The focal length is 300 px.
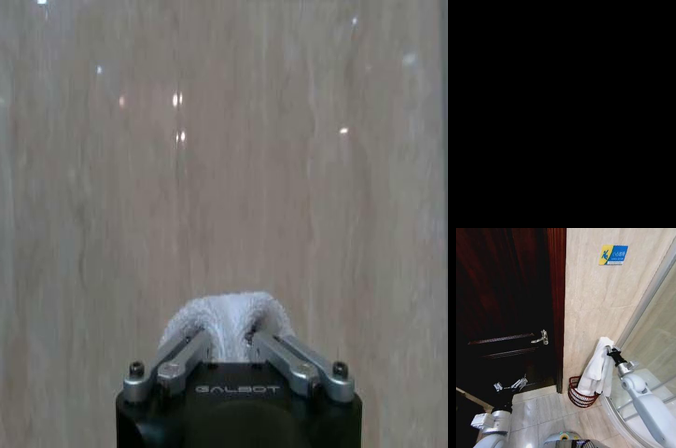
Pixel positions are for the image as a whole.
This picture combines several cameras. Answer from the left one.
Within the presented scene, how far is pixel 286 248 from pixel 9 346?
0.256m

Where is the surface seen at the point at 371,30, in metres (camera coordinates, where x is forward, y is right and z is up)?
(0.284, 0.135, 0.134)

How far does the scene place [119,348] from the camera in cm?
26.3

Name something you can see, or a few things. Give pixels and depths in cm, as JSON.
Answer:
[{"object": "bunched terry cloth", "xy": [229, 322], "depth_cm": 18.1}]

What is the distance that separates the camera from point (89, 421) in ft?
0.852

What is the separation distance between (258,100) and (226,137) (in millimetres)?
39

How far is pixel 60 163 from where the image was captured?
0.267 meters

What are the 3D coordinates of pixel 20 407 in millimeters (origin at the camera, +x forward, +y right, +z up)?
(257, -179, -121)

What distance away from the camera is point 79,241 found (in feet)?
0.870

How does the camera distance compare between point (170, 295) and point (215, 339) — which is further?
point (170, 295)

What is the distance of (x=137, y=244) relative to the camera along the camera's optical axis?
26.8cm

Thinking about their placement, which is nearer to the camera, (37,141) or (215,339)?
(215,339)

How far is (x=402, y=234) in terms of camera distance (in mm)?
279

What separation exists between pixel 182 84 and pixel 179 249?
112mm

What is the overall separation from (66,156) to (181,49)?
0.127 metres

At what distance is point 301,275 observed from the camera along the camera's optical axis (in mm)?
273

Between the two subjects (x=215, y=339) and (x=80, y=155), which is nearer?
(x=215, y=339)

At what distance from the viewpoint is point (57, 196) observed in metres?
0.266
